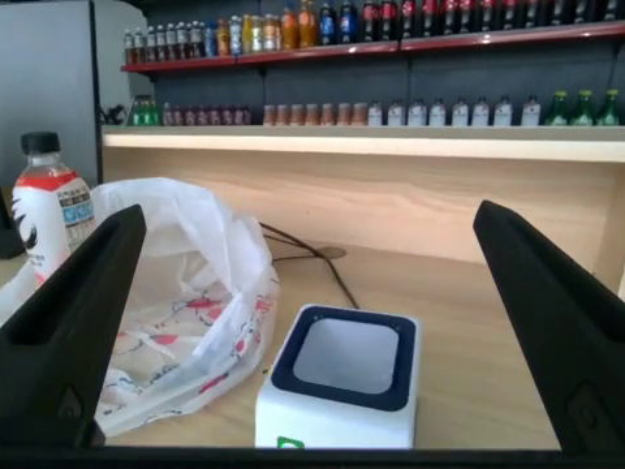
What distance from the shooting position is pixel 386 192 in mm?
616

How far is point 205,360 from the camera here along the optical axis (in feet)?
1.218

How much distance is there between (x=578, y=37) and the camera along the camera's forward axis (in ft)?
4.835

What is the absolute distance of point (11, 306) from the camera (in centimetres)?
38.8

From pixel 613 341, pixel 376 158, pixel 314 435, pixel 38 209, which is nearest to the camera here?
pixel 613 341

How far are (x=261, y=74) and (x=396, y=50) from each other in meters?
0.704

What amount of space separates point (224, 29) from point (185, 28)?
19.8cm

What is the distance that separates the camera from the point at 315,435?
0.259m

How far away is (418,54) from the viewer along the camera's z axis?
177.7 cm

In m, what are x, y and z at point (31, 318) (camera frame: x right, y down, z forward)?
(-0.051, 0.015, 0.074)

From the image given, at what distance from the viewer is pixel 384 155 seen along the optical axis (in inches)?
23.61

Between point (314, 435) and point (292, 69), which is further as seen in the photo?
point (292, 69)

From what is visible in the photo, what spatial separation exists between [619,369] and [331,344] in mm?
251

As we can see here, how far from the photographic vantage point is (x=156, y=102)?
89.71 inches

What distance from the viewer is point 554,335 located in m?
0.090

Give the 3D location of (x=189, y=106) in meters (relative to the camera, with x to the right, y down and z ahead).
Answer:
(-0.659, -0.690, 2.236)

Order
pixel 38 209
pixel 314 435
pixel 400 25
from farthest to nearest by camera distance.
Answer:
pixel 400 25
pixel 38 209
pixel 314 435

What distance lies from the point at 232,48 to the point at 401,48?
0.748m

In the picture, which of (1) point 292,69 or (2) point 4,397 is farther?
(1) point 292,69

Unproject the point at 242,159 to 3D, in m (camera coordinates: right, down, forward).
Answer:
(-0.113, -0.123, 0.687)

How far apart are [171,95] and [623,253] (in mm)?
2241

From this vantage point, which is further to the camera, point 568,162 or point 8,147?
point 8,147

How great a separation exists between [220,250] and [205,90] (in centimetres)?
193.4
